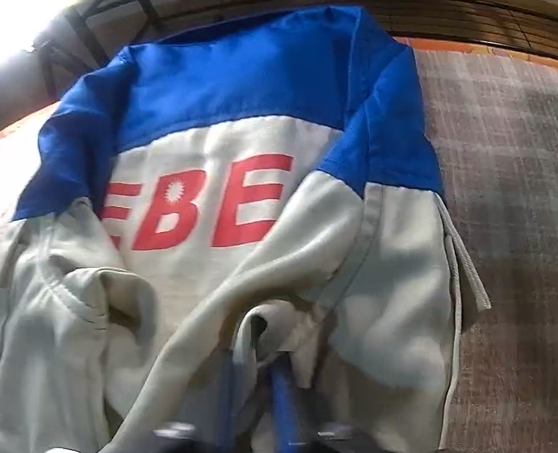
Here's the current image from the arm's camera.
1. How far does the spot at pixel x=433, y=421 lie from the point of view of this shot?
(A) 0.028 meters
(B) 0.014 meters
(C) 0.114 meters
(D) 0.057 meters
(C) 0.114 meters
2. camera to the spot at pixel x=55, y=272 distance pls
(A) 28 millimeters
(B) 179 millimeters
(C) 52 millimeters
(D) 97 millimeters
(B) 179 millimeters
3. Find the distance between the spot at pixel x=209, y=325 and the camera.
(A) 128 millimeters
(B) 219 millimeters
(A) 128 millimeters
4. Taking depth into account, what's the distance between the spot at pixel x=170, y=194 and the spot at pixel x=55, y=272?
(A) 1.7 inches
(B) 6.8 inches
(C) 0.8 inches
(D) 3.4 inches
(D) 3.4 inches
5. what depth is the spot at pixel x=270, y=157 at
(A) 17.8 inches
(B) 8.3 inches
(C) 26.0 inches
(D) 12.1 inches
(B) 8.3 inches
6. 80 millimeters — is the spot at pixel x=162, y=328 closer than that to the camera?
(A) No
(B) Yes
(A) No
